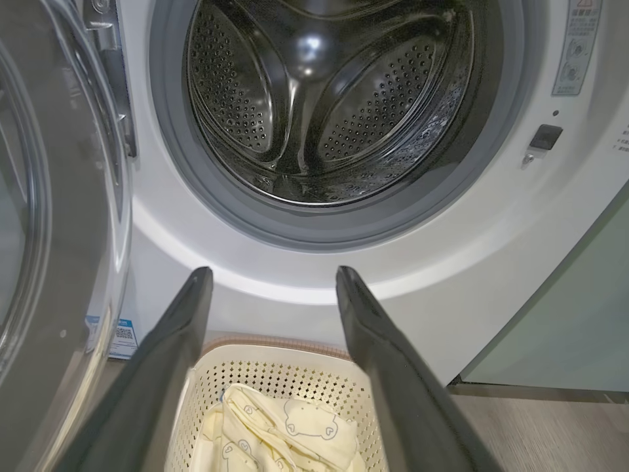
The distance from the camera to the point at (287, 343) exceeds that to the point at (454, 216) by 11 cm.
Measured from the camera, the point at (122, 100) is 27 cm away.
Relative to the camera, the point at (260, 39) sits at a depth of 55 cm.
